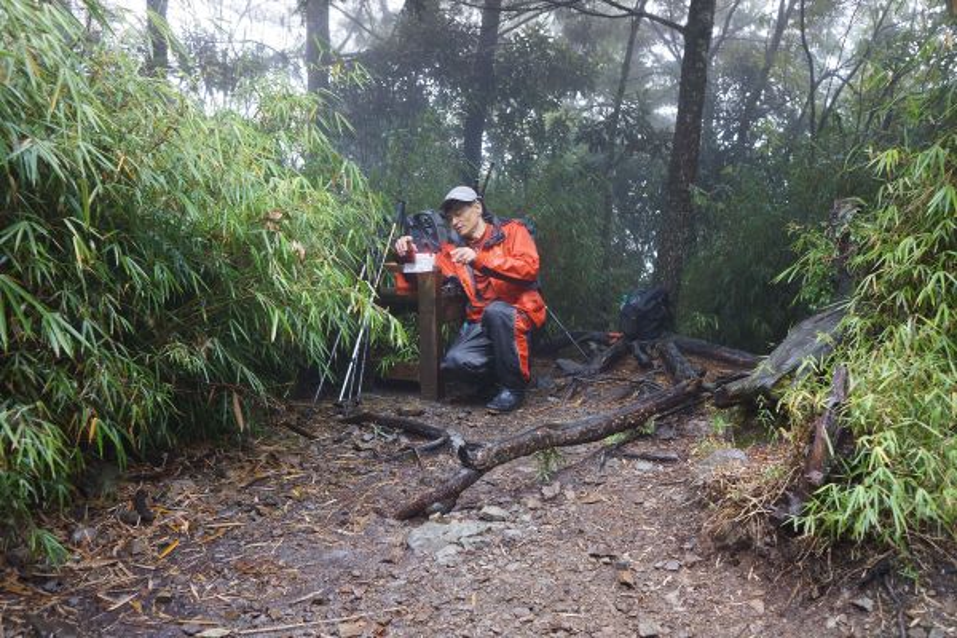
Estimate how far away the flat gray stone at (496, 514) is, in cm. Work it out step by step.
Opposite edges: (478, 514), (510, 514)
True size ≈ 13.6 cm
Size in pixels = 510 − 478 = 32 px
Focal length ≈ 750 px
Depth = focal length × true size ÷ size in pixels = 750 × 13.6 ÷ 32 = 318.8 cm
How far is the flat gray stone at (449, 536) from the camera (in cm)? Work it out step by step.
Opposite edges: (410, 548), (486, 522)
True size ≈ 32.2 cm
Size in pixels = √((486 − 410)² + (548 − 522)²) = 80 px
Depth = focal length × true size ÷ size in pixels = 750 × 32.2 ÷ 80 = 301.9 cm
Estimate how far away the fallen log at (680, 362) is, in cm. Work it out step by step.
Opposite edges: (659, 340), (695, 378)
True size ≈ 36.2 cm
Size in pixels = √((695 − 659)² + (378 − 340)²) = 52 px
Depth = focal length × true size ÷ size in pixels = 750 × 36.2 ÷ 52 = 522.1 cm
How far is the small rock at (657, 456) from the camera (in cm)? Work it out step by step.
Opposite edges: (640, 455), (680, 458)
True size ≈ 19.4 cm
Size in pixels = √((680 − 640)² + (458 − 455)²) = 40 px
Depth = focal length × true size ÷ size in pixels = 750 × 19.4 ÷ 40 = 363.7 cm
